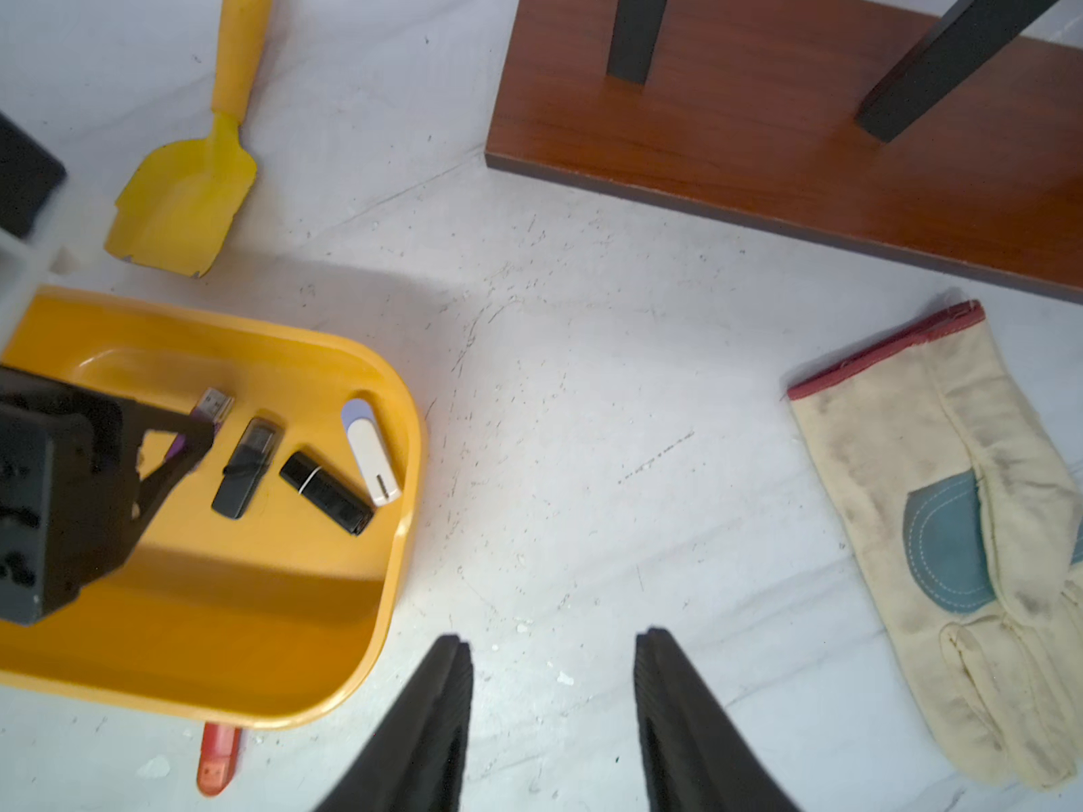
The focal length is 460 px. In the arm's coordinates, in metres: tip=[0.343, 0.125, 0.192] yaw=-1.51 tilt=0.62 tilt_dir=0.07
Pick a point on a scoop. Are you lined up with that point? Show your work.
Scoop: pixel (185, 193)
Spot straight below the gripper: (554, 540)
Gap right in the picture ~ -0.233 m
Gap up in the picture ~ 0.198 m
Picture right, in the arm's axes = (cos(yaw), sin(yaw)) = (cos(-1.51), sin(-1.51)) = (0.061, -0.998)
Picture up, in the arm's axes = (-sin(yaw), cos(yaw)) = (0.998, 0.061)
Move = gap right * picture right + gap up * picture up = -0.233 * (0.061, -0.998) + 0.198 * (0.998, 0.061) = (0.183, 0.245) m
Goal = tip + move = (0.343, 0.125) + (0.183, 0.245) = (0.526, 0.370) m
Length of the move = sqrt(0.183**2 + 0.245**2) = 0.306 m
Lined up (within 0.02 m)? 0.306 >= 0.02, so no
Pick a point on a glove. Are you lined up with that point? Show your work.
Glove: pixel (1042, 658)
Spot straight below the gripper: (554, 540)
Gap right in the picture ~ 0.278 m
Gap up in the picture ~ -0.060 m
Picture right, in the arm's axes = (cos(yaw), sin(yaw)) = (cos(-1.51), sin(-1.51)) = (0.061, -0.998)
Picture up, in the arm's axes = (-sin(yaw), cos(yaw)) = (0.998, 0.061)
Move = gap right * picture right + gap up * picture up = 0.278 * (0.061, -0.998) + (-0.060) * (0.998, 0.061) = (-0.043, -0.281) m
Goal = tip + move = (0.343, 0.125) + (-0.043, -0.281) = (0.300, -0.156) m
Length of the move = sqrt((-0.043)**2 + (-0.281)**2) = 0.284 m
Lined up (within 0.02 m)? 0.284 >= 0.02, so no
